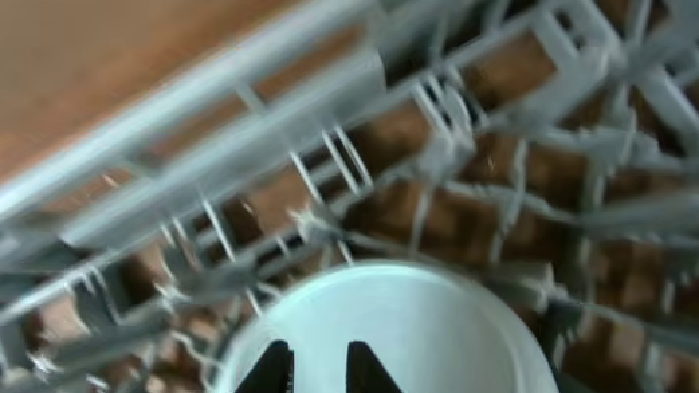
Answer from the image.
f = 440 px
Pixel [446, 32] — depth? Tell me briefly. From the lens, pixel [446, 32] is about 20.0 cm away.
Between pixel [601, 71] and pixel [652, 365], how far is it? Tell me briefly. A straight line from pixel [652, 365] to pixel [601, 71] would be 13.1 cm long.
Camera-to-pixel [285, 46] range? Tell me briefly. Pixel [285, 46] has a depth from the camera of 14.6 cm.
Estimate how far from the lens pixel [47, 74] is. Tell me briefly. Measured from the camera, pixel [47, 74] is 24.3 cm away.
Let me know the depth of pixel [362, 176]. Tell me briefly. The estimated depth of pixel [362, 176] from the camera is 22.0 cm.
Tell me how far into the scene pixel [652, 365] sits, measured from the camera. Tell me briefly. In this image, the depth of pixel [652, 365] is roughly 19.7 cm.
